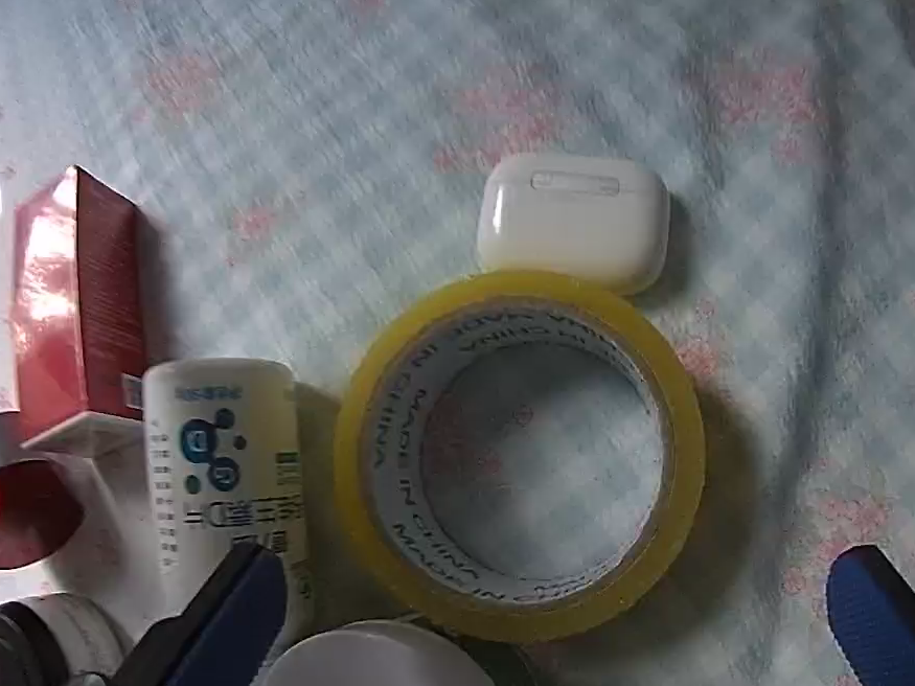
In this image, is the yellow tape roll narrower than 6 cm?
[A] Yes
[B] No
B

